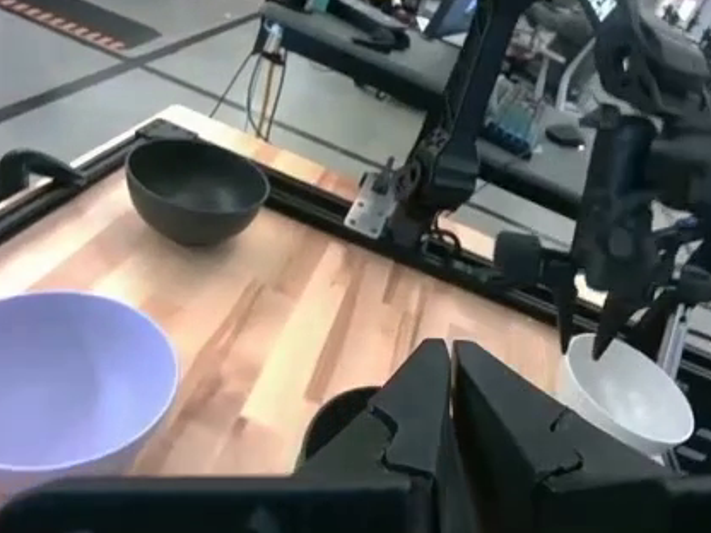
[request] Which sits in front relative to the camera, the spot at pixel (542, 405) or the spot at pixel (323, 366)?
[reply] spot at pixel (542, 405)
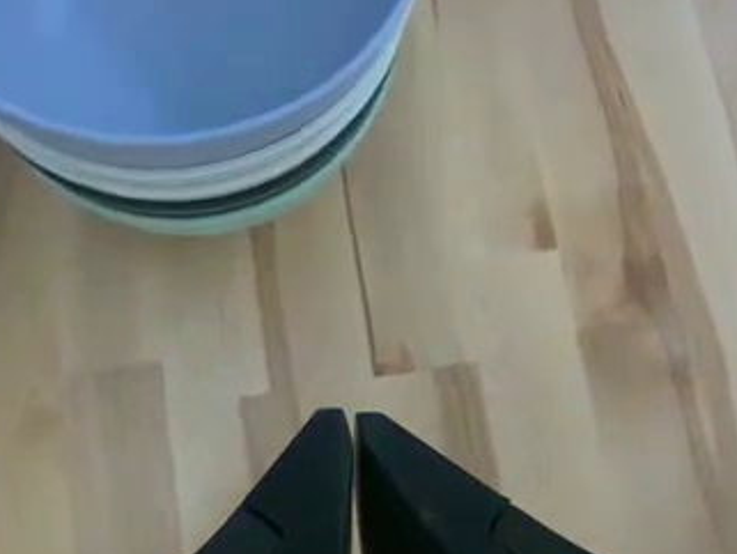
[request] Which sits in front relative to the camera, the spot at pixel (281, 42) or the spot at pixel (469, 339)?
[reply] spot at pixel (281, 42)
